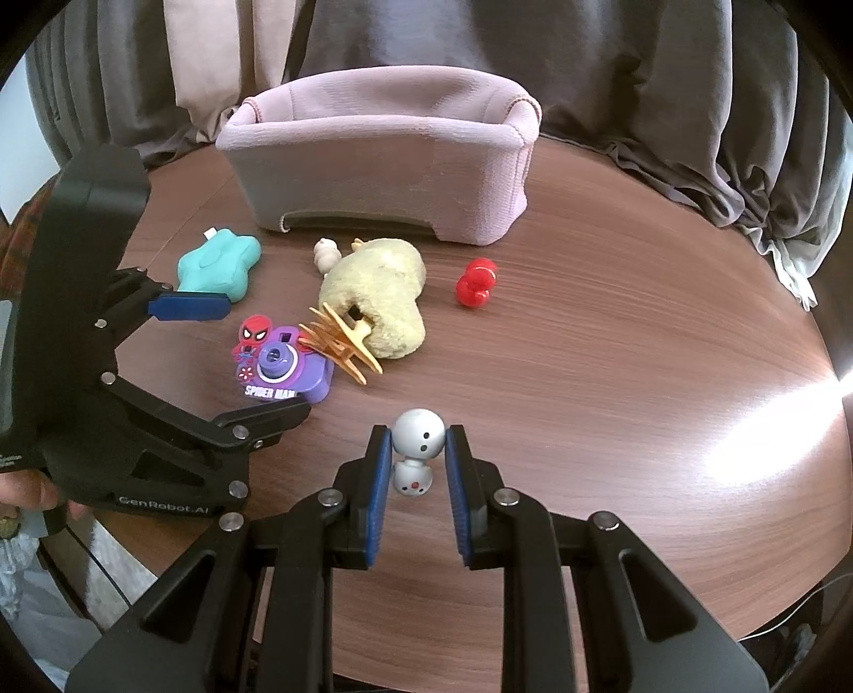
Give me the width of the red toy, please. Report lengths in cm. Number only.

2.0

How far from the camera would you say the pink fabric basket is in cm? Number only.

18.0

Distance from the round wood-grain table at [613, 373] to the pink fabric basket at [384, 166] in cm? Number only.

19.3

